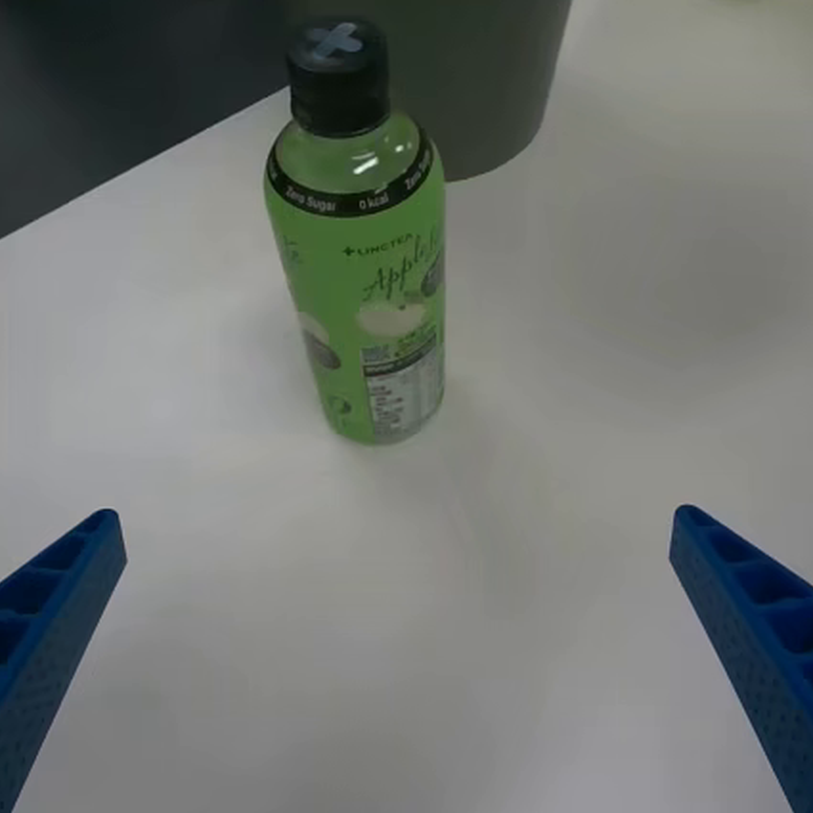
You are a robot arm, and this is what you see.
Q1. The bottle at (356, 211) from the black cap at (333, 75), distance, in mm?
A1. Approximately 44 mm.

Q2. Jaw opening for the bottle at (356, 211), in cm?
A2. Approximately 5.9 cm.

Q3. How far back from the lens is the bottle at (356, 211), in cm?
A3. Approximately 23.8 cm.

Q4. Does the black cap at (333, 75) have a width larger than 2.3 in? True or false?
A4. False.

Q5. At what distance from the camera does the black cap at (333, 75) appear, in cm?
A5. Approximately 21.1 cm.

